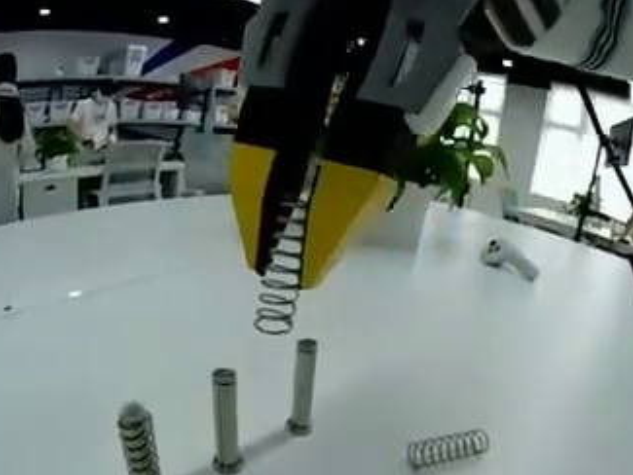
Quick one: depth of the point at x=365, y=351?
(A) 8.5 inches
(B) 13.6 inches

B

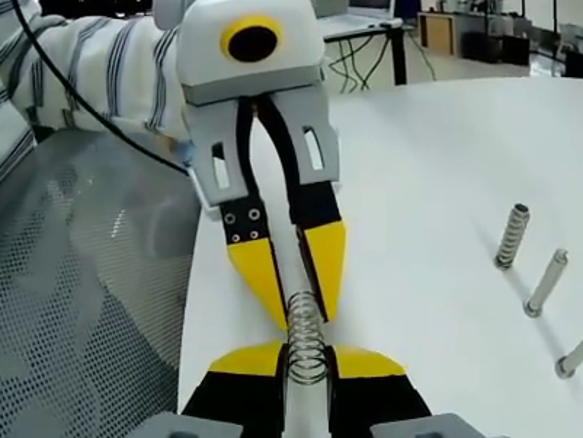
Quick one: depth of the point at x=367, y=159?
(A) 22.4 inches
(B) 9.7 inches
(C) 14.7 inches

C

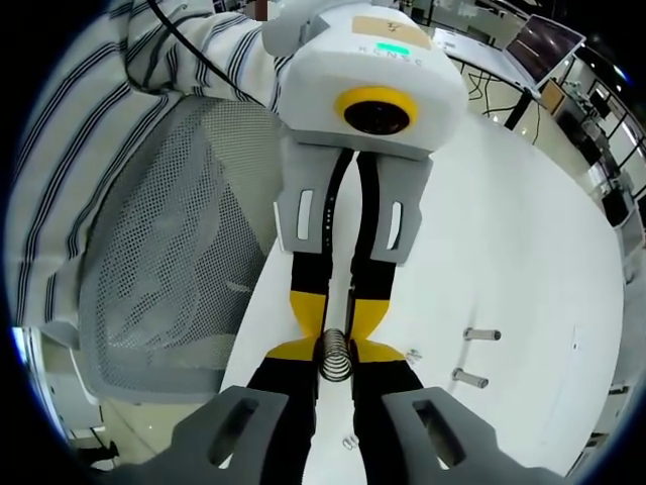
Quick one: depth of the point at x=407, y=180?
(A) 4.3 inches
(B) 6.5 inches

A

